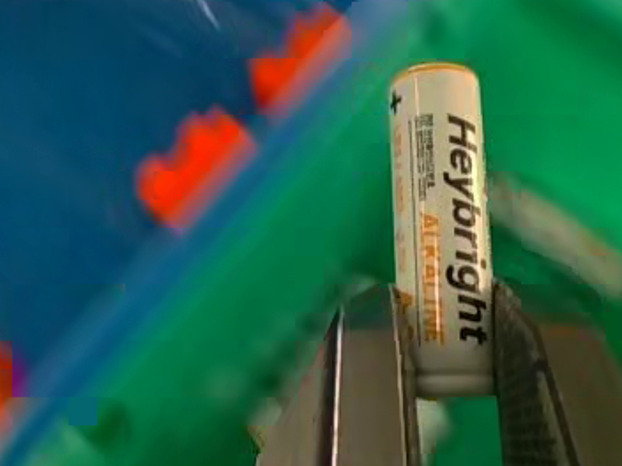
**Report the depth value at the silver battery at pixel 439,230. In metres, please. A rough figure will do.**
0.10

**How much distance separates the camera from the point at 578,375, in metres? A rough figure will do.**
0.07

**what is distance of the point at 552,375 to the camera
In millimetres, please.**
67

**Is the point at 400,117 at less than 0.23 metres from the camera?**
yes

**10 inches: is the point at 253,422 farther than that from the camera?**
no

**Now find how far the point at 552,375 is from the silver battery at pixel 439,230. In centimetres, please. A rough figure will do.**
3

